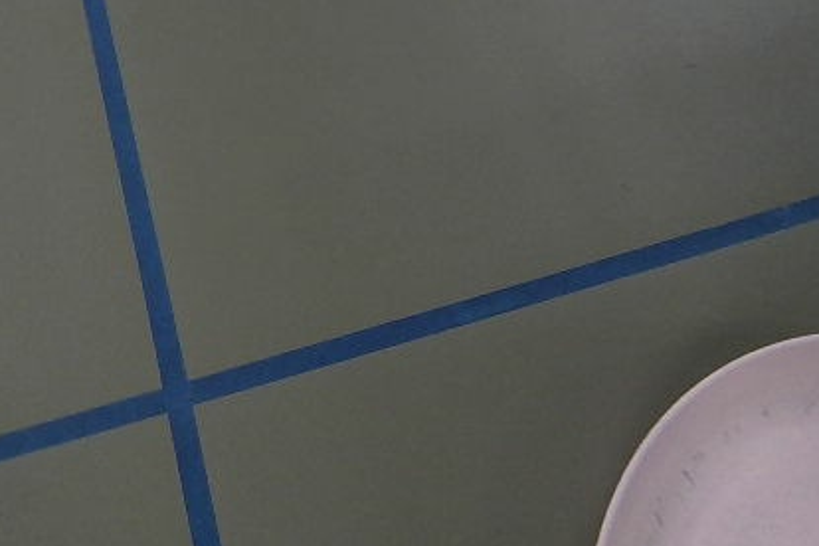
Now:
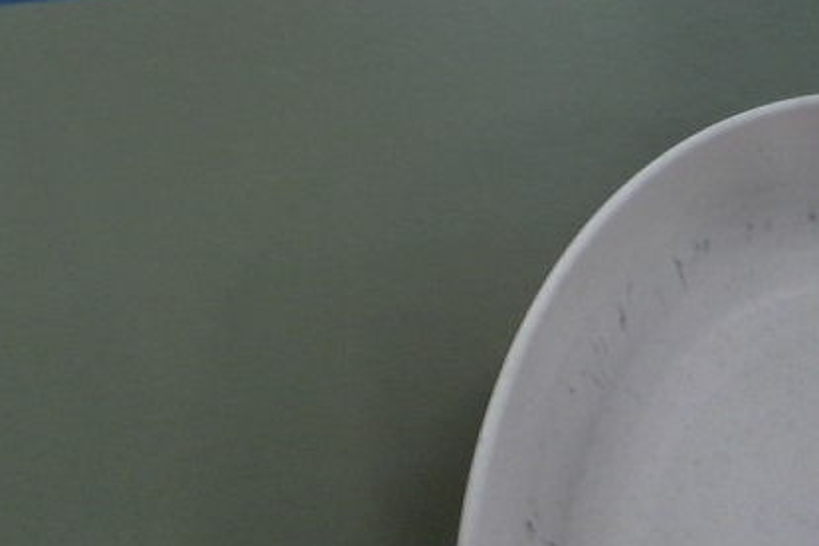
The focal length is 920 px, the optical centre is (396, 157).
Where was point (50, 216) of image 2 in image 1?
[460, 477]
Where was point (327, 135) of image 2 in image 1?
[607, 399]
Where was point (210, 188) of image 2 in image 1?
[546, 445]
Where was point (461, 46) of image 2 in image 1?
[677, 323]
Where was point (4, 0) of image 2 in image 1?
[401, 342]
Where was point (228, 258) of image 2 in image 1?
[566, 488]
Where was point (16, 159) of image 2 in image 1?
[433, 444]
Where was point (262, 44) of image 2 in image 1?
[555, 344]
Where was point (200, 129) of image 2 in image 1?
[532, 407]
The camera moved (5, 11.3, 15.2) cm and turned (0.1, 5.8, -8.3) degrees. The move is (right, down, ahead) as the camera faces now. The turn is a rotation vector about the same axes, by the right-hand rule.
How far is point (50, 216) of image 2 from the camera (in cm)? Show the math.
Same point in image 1: (460, 477)
Lens distortion: small
With the camera's turn undone = (460, 477) rotated by (-0.1, -5.8, 8.3) degrees = (320, 478)
Disparity in x = 320 - 50 = 270 px
Pixels from centre = 320 - 396 = -76 px
Depth = (focal length × move right - pixels from centre × move ahead) / disparity = (920 × 5 - (-76) × 15.2) / 270 = (4600 - (-1155.2)) / 270 = 5755.2 / 270 = 21.3 cm
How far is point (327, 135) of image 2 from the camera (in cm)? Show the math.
Same point in image 1: (607, 399)
Lens distortion: small
With the camera's turn undone = (607, 399) rotated by (-0.1, -5.8, 8.3) degrees = (475, 418)
Disparity in y = 418 - 135 = 283 px
Pixels from centre = 418 - 157 = 261 px
Depth = (focal length × move down - pixels from centre × move ahead) / disparity = (920 × 11.3 - 261 × 15.2) / 283 = (10396 - 3967.2) / 283 = 6428.8 / 283 = 22.7 cm
